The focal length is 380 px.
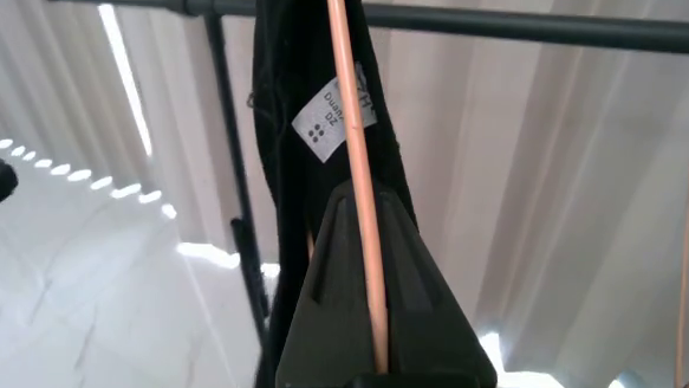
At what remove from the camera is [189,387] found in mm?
1133

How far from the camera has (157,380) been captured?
1.145 metres

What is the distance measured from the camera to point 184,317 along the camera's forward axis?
4.278 feet

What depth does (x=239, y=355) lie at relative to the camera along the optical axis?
1207 millimetres

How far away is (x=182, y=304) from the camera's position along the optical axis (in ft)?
4.404
